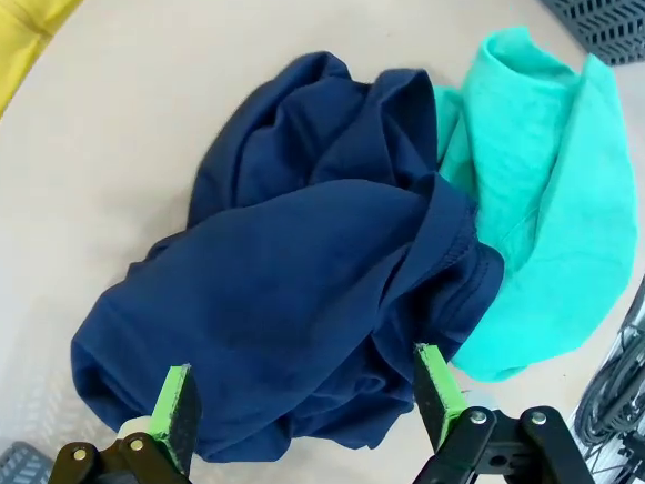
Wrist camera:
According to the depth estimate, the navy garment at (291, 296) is 17.4 cm from the camera.
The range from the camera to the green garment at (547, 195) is 18.2 cm.
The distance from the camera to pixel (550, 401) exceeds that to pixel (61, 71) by 12.1 cm.
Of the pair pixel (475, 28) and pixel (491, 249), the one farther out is pixel (475, 28).
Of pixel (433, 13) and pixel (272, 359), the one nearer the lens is pixel (272, 359).
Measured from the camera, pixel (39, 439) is 24.9 cm away.
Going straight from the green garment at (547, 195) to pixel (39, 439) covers 40.6 cm.
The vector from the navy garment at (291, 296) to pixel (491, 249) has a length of 10.3 cm.
